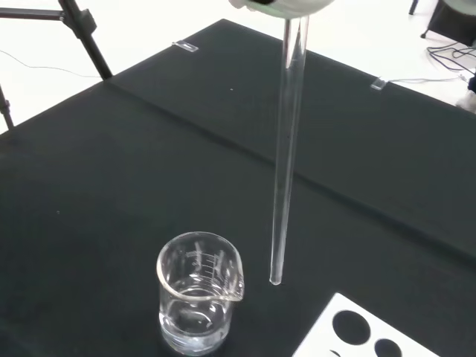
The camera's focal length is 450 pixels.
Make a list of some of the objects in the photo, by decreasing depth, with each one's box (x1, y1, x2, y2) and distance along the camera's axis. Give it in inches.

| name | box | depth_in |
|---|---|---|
| clear plastic clip | [173, 40, 199, 52] | 33.7 |
| clear plastic clip | [370, 77, 387, 91] | 32.4 |
| black tripod | [0, 0, 112, 129] | 27.3 |
| glass beaker | [156, 232, 244, 356] | 16.6 |
| white board with holes | [293, 293, 438, 357] | 13.8 |

